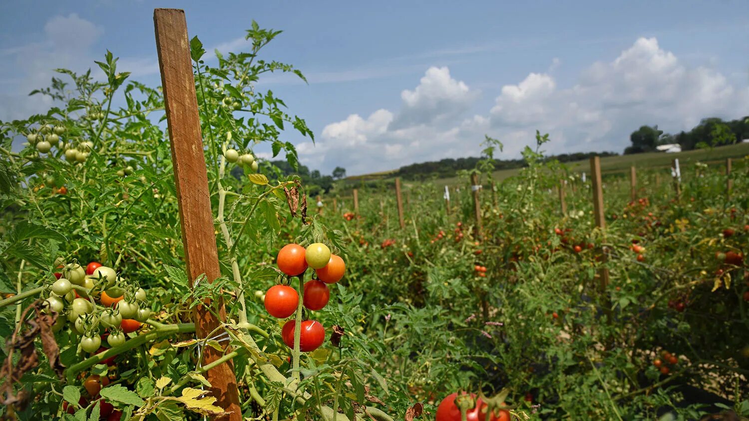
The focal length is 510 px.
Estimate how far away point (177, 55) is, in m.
0.577
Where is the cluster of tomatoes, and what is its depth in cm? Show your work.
Pixel: (311, 293)
Edge pixels: (292, 347), (314, 243)
Span in the image = √((314 − 292)² + (347 − 243)²) = 106 px
Actual span ≈ 11.2 cm
Depth = focal length × actual span / span in the image = 510 × 11.2 / 106 = 53.9 cm
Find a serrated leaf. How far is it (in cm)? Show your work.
Pixel: (200, 401)
Edge pixels: (182, 392), (225, 413)
Span in the image = √((225 − 182)² + (413 − 392)²) = 48 px
Actual span ≈ 4.7 cm
Depth = focal length × actual span / span in the image = 510 × 4.7 / 48 = 49.9 cm
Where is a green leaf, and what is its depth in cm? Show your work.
Pixel: (121, 395)
Edge pixels: (101, 389), (145, 402)
Span in the image = √((145 − 101)² + (402 − 389)²) = 46 px
Actual span ≈ 4.4 cm
Depth = focal length × actual span / span in the image = 510 × 4.4 / 46 = 48.8 cm
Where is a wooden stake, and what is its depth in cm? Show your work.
Pixel: (599, 211)
Edge pixels: (594, 156), (605, 289)
Span in the image = √((605 − 594)² + (289 − 156)²) = 133 px
Actual span ≈ 44.0 cm
Depth = focal length × actual span / span in the image = 510 × 44.0 / 133 = 168.7 cm
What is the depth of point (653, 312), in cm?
141.3
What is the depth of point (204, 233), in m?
0.588
